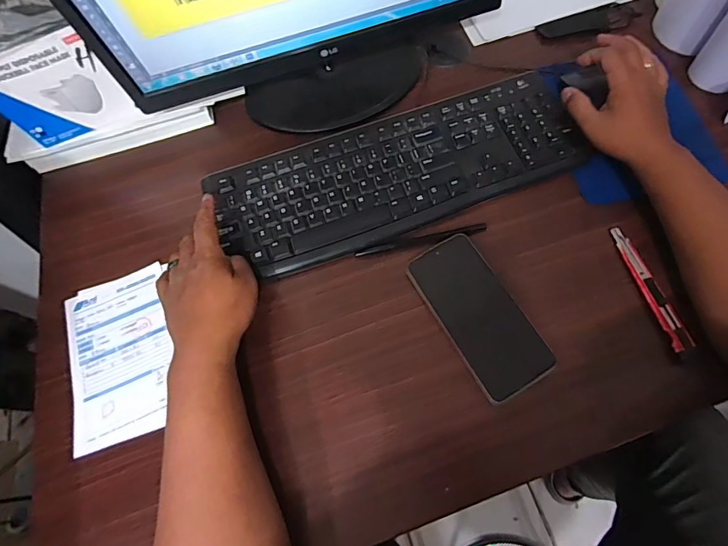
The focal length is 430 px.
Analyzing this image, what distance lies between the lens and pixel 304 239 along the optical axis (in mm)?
483

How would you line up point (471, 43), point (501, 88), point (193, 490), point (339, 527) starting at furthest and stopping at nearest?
point (471, 43) > point (501, 88) > point (339, 527) > point (193, 490)

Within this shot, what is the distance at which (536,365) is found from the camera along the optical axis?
40.1cm

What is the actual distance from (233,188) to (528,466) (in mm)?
420

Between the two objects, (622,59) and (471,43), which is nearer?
(622,59)

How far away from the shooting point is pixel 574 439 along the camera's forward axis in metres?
0.379

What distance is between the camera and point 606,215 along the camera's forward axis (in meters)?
0.457

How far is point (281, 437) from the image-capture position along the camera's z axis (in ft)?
1.404

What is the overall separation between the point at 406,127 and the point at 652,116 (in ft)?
0.887

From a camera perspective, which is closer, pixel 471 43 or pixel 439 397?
pixel 439 397

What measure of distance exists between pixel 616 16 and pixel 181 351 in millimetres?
696

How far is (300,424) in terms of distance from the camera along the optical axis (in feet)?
1.415

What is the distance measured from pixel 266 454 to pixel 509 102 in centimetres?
47.1

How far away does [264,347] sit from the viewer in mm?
458

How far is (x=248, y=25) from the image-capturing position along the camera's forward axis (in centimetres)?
44.3

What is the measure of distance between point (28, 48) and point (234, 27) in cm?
19.2

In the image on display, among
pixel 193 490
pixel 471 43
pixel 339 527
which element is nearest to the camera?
pixel 193 490

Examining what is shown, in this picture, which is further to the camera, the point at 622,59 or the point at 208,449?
the point at 622,59

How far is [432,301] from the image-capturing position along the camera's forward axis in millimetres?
445

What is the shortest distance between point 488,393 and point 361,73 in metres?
0.438

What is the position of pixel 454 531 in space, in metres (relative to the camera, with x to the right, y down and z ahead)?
(0.214, 0.588, 1.035)

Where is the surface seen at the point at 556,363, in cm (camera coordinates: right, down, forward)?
(18.3, 8.4, 39.9)

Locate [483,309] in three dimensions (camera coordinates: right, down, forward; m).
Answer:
(0.122, 0.036, 0.431)
